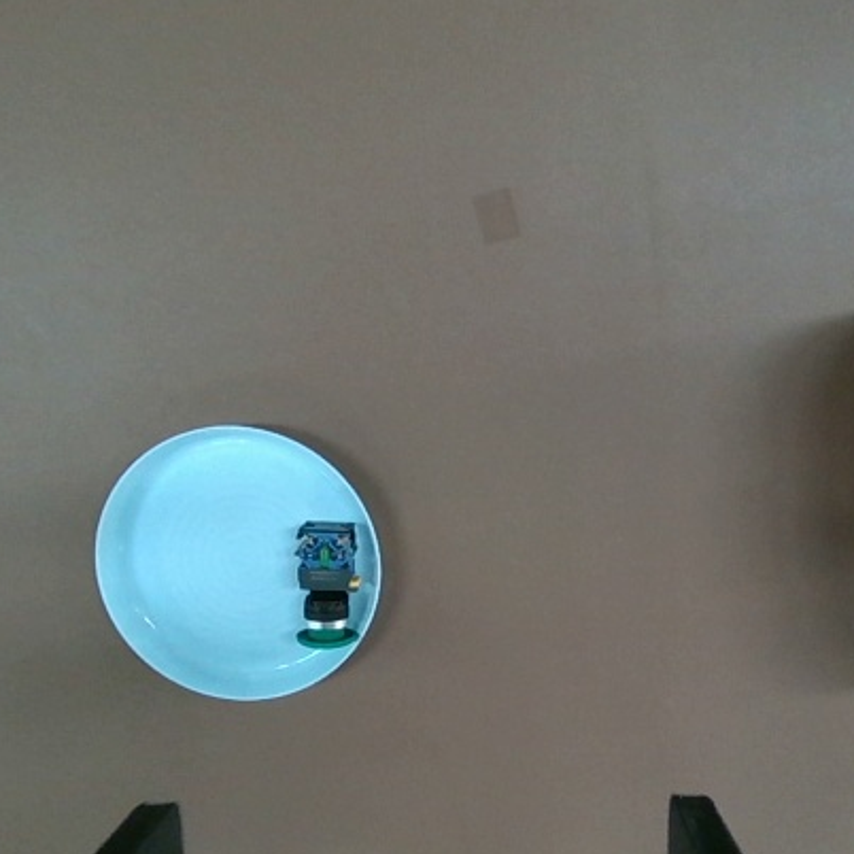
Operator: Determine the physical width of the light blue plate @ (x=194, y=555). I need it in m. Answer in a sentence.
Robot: That'd be about 0.185 m.
